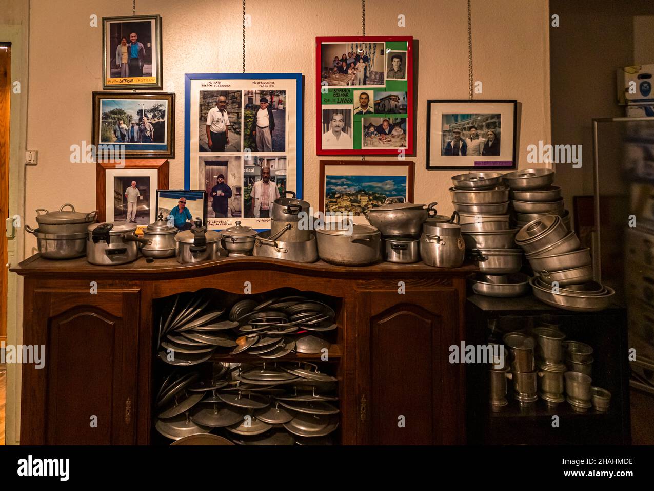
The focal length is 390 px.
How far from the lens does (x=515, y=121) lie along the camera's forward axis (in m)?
2.24

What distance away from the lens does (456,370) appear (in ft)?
5.67

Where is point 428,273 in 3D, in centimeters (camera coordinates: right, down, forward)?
(45, 12, 173)

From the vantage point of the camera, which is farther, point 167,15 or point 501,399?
point 167,15

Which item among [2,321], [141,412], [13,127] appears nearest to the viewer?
[141,412]

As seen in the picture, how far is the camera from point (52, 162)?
2.23 metres

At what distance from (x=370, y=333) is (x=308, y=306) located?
0.32 meters

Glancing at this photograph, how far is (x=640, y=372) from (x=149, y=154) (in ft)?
12.0

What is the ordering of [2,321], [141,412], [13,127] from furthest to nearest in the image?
[2,321], [13,127], [141,412]

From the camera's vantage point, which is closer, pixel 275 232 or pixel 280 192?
pixel 275 232

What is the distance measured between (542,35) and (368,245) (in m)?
1.67

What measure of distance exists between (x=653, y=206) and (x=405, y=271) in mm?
2217

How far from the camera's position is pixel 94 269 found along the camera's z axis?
5.54 ft

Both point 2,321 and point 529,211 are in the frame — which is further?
point 2,321

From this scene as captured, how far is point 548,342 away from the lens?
1.77 metres

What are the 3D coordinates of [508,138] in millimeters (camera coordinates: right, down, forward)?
(1041, -612, 2253)

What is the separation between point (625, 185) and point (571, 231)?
4.92 ft

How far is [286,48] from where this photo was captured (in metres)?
2.23

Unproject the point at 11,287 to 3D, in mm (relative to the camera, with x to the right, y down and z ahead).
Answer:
(-1865, 247, 2300)

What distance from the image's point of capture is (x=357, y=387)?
1.73m

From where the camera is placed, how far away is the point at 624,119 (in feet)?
9.13

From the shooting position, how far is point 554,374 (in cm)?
175

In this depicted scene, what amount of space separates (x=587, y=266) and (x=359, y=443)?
1266 millimetres
